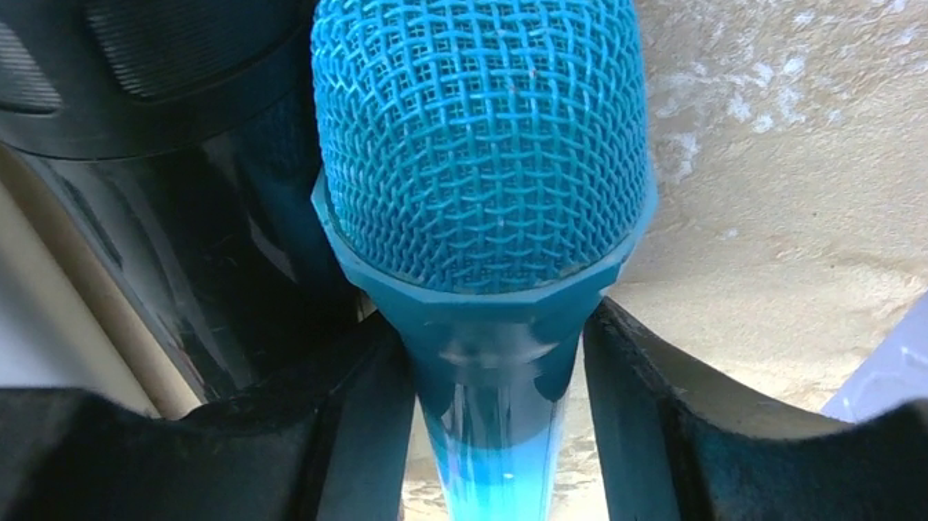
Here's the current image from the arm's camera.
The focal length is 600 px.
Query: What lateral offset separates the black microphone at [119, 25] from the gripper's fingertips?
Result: Left by 1.4 inches
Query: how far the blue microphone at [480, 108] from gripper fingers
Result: About 3.5 inches
